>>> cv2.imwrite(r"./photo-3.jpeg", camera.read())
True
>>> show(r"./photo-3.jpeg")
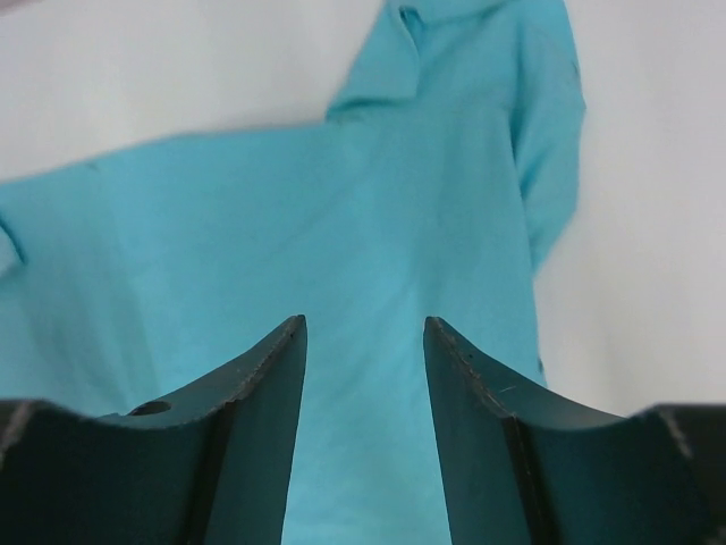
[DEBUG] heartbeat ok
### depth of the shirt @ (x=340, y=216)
33.7 cm.

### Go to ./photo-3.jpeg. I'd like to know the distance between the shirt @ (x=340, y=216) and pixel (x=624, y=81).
22.4 cm.

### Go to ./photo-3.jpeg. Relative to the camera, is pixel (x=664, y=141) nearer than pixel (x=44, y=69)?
Yep.

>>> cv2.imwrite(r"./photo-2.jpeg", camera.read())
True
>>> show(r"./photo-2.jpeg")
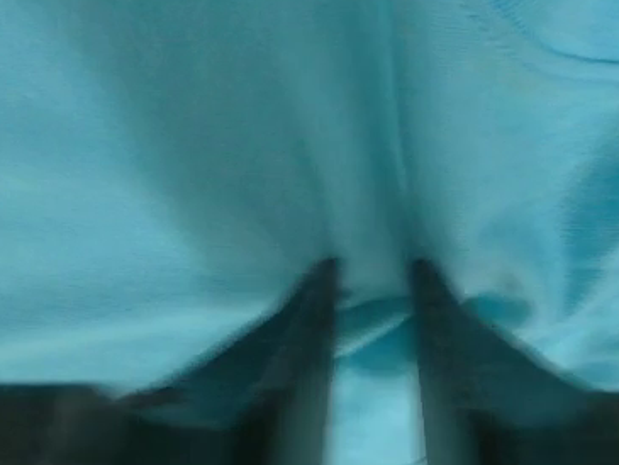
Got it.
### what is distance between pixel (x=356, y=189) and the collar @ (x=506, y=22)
4.5 cm.

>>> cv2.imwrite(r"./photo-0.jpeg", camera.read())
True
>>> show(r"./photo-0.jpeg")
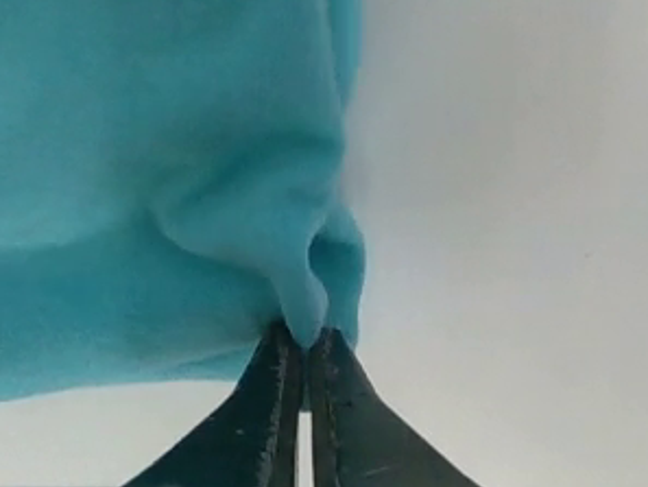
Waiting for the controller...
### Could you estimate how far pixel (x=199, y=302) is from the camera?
15.7 cm.

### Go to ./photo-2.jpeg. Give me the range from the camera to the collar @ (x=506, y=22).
11.3 cm.

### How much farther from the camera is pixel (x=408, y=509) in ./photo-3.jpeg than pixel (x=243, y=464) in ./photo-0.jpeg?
26.5 cm.

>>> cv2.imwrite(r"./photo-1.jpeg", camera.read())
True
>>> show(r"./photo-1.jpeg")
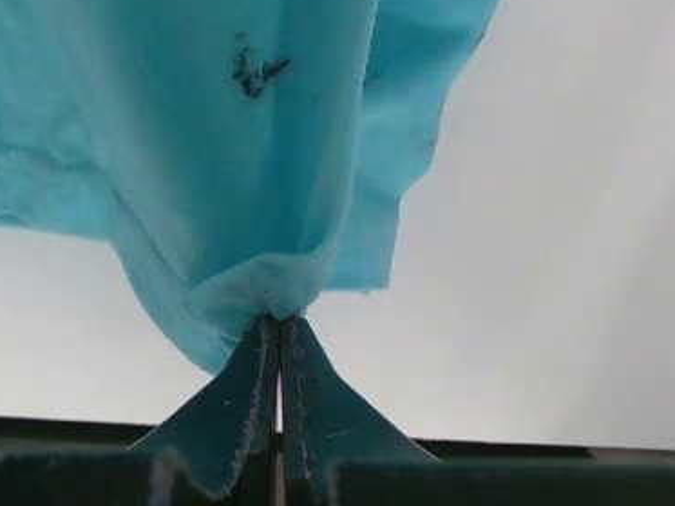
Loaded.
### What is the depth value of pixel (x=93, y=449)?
21.7 cm.

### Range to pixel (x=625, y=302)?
23.0 cm.

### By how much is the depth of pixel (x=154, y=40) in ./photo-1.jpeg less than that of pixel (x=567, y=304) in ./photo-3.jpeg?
16.6 cm.

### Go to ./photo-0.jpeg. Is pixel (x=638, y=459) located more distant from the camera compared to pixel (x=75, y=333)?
Yep.

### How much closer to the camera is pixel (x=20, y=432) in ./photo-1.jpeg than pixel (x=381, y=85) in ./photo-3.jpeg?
11.1 cm.

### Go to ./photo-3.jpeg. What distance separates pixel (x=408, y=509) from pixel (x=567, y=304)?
20.2 cm.

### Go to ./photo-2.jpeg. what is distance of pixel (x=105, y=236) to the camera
14.6 cm.

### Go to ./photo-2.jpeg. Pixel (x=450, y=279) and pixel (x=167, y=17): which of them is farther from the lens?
Pixel (x=450, y=279).

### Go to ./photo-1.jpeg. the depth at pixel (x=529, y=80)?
18.7 cm.

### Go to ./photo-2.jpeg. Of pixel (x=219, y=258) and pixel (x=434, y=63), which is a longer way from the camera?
Pixel (x=219, y=258).

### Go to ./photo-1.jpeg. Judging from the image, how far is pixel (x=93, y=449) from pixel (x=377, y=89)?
14.4 cm.

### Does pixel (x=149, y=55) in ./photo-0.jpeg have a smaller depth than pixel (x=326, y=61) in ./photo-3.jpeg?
Yep.

